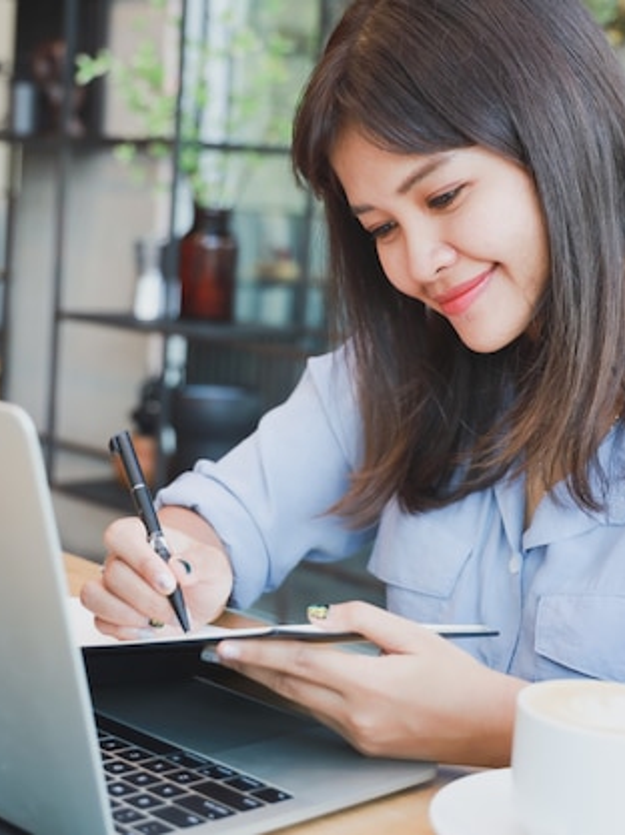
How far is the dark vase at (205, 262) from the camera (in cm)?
369.9
